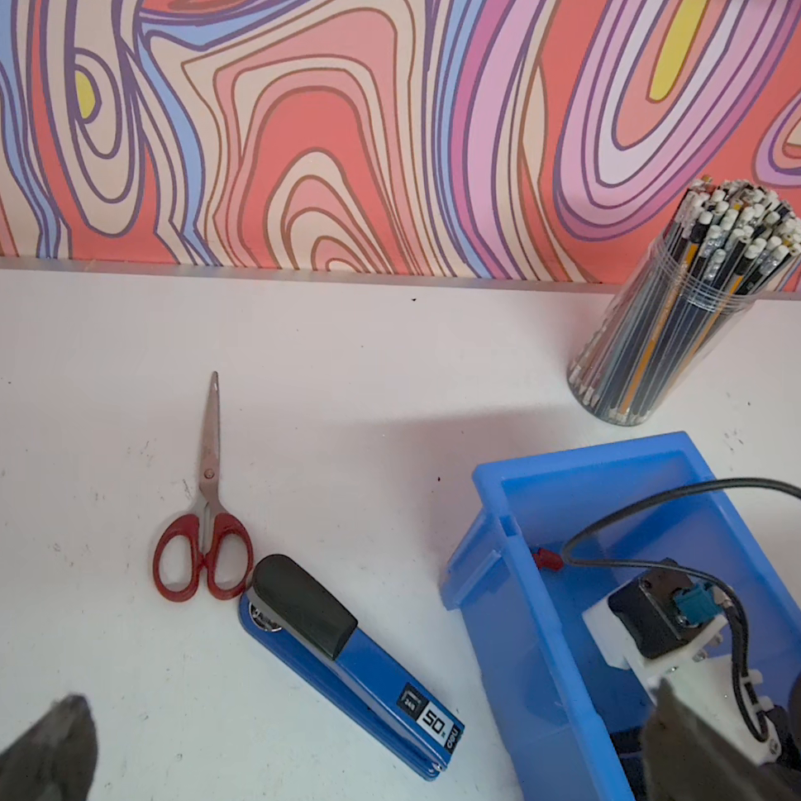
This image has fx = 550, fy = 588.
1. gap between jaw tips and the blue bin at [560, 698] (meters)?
Something like 0.203 meters.
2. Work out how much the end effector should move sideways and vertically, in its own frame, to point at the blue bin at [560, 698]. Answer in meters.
To line the gripper up with the blue bin at [560, 698] in its own frame, it should move 0.093 meters to the right and 0.141 meters down.
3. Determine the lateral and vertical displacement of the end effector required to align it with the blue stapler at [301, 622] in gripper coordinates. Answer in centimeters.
Move the gripper 3.3 centimeters to the left and 14.4 centimeters down.
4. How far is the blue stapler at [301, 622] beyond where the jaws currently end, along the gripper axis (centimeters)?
Something like 16.0 centimeters.
